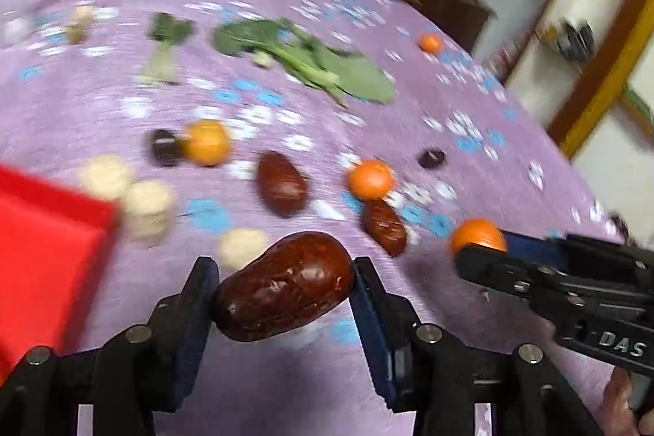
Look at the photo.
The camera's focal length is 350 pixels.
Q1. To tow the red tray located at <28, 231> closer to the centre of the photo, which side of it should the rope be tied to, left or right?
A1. right

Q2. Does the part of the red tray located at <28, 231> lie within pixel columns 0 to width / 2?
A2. yes

